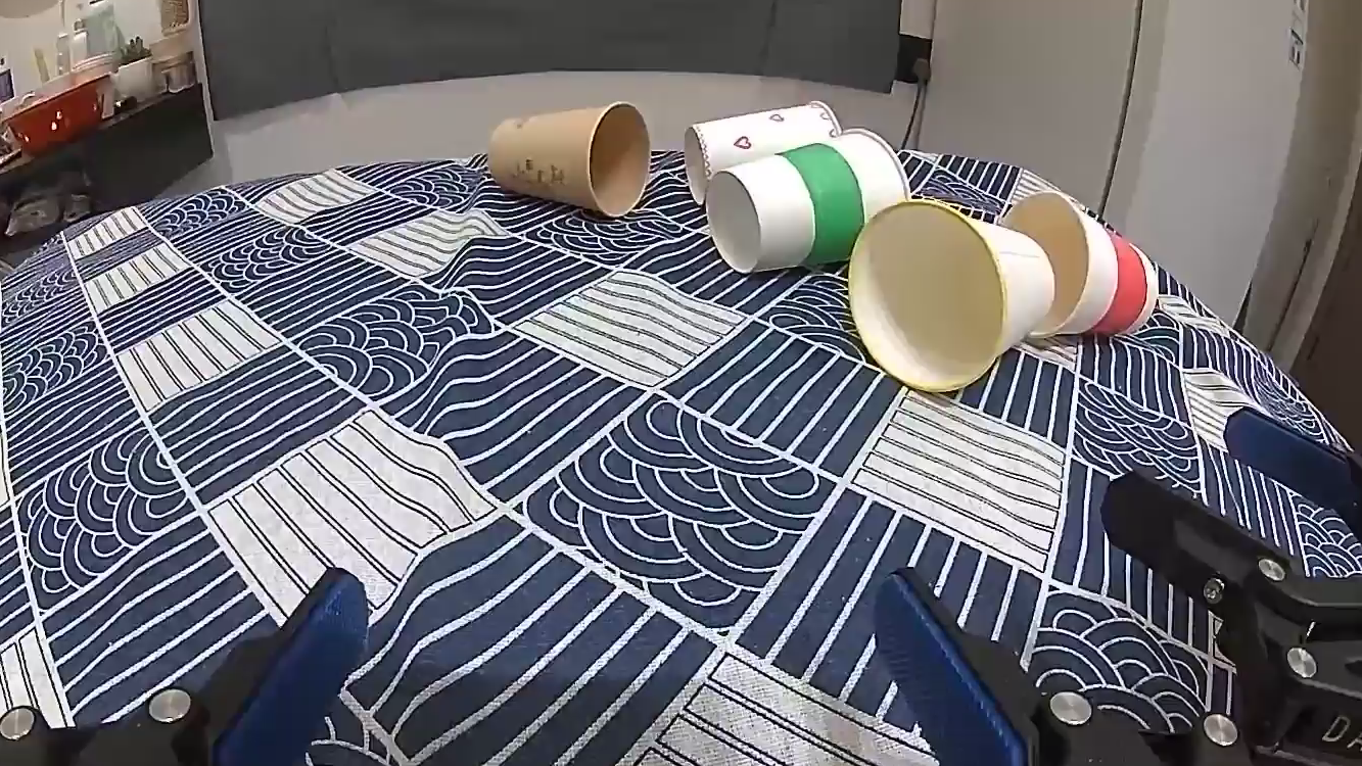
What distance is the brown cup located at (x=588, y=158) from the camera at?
33.1 centimetres, roughly.
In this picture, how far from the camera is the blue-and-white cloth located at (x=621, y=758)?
Depth: 12.2 centimetres.
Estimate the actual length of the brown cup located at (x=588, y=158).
I make the brown cup located at (x=588, y=158) about 10.2 centimetres.
